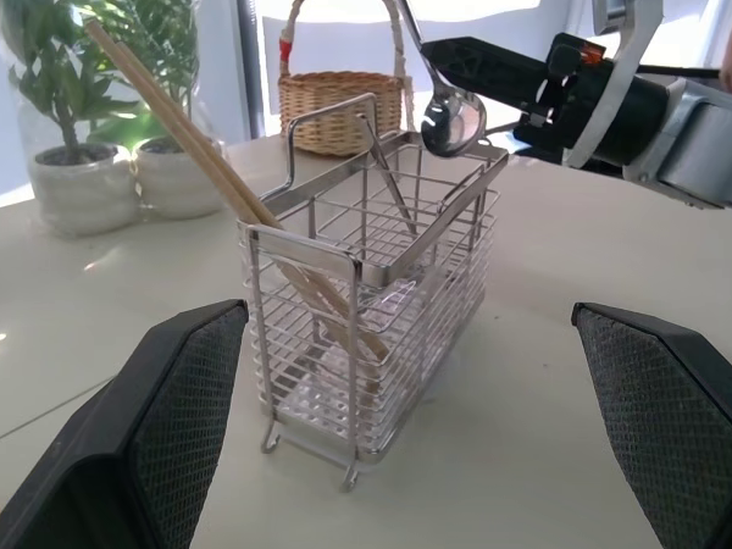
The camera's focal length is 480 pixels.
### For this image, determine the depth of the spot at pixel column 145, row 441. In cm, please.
Close to 6.0 centimeters.

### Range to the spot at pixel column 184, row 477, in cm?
7.0 centimeters from the camera.

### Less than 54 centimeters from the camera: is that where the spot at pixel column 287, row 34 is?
No

